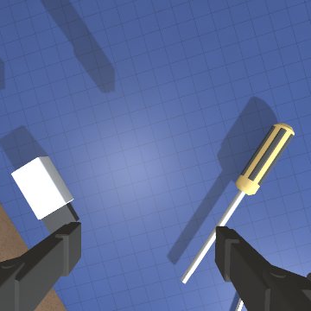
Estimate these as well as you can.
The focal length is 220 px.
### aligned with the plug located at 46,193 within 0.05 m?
no

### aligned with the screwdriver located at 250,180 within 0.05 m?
no

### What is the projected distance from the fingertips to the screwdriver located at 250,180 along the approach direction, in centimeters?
4.8 cm

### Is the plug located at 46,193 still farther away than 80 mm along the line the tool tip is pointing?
no

